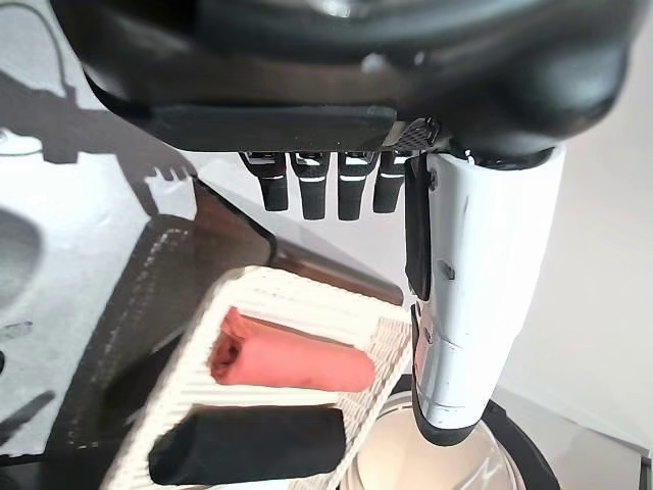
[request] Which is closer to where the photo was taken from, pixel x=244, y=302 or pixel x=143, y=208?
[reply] It looks like pixel x=244, y=302 is nearer.
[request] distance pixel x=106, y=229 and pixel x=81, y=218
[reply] About 0.026 meters, straight-line.
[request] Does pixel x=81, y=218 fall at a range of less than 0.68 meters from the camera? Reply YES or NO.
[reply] YES
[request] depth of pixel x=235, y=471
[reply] Roughly 0.253 meters.
